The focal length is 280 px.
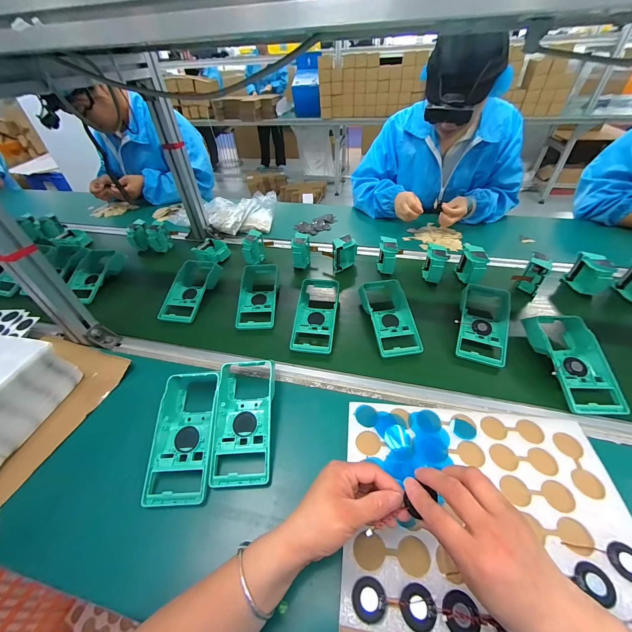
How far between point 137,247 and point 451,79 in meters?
0.97

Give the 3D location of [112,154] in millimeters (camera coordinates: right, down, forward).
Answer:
(-838, -667, 1163)

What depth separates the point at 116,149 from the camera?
3.847ft

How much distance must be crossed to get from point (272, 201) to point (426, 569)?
1033mm

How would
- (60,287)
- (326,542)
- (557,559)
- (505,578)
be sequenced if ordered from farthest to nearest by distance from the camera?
(60,287), (557,559), (326,542), (505,578)

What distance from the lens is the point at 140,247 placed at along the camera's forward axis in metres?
0.89

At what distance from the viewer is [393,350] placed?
529 mm

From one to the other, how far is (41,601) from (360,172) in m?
1.58

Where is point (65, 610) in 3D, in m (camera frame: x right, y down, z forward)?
(-0.707, 0.831, 0.797)

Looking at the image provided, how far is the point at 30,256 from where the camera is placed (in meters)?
0.45

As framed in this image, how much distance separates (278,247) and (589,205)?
1030mm

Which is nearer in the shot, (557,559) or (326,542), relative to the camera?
(326,542)

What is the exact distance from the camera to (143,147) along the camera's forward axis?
1119mm

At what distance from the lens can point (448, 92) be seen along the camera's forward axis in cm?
67.8

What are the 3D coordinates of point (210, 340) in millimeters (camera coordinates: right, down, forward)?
(-277, 64, 737)

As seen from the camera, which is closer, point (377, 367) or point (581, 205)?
point (377, 367)

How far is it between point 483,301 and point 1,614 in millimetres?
1331

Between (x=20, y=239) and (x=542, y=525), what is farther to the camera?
(x=20, y=239)

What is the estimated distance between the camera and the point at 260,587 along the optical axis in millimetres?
242

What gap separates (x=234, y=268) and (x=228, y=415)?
0.54 m

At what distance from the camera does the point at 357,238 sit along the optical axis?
97.4 centimetres

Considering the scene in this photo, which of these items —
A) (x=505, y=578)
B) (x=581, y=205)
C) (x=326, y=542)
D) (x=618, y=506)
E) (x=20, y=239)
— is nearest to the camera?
(x=505, y=578)

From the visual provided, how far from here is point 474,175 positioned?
0.91 metres
